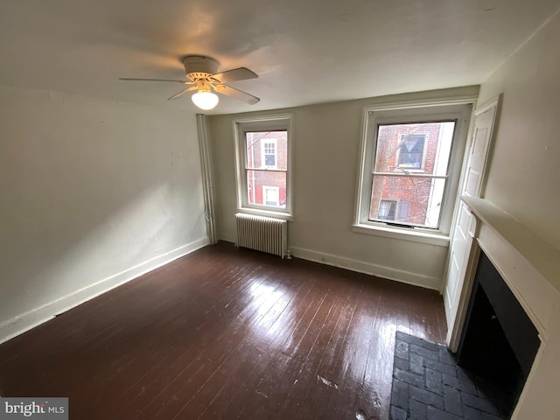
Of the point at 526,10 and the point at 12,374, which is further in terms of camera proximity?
the point at 12,374

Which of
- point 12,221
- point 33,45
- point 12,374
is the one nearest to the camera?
point 33,45

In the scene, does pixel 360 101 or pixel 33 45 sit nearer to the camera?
pixel 33 45

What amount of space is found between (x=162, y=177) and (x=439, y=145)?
344cm

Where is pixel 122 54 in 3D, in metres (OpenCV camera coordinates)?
(-0.95, -0.94, 1.35)

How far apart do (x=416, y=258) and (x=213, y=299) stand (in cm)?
239

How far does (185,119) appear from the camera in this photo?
329 centimetres

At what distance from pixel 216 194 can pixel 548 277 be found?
3888mm

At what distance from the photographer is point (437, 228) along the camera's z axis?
260cm

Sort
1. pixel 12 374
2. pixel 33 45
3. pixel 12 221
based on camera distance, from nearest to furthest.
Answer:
pixel 33 45
pixel 12 374
pixel 12 221

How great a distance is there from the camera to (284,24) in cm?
108

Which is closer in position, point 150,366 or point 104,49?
point 104,49

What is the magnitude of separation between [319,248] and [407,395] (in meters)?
1.91

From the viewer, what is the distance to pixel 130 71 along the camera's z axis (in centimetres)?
162

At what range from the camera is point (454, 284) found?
2021 mm

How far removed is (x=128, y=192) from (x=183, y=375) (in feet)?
7.08

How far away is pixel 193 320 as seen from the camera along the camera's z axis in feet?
7.09

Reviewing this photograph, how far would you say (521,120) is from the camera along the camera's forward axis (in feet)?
4.00

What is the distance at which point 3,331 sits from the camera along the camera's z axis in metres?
1.92

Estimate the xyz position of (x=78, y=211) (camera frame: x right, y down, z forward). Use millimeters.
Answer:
(-2110, 14, 2342)

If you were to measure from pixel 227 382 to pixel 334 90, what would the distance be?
2622 millimetres

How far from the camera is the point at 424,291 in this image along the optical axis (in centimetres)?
257

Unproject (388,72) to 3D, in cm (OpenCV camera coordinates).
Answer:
(83, -106, 172)
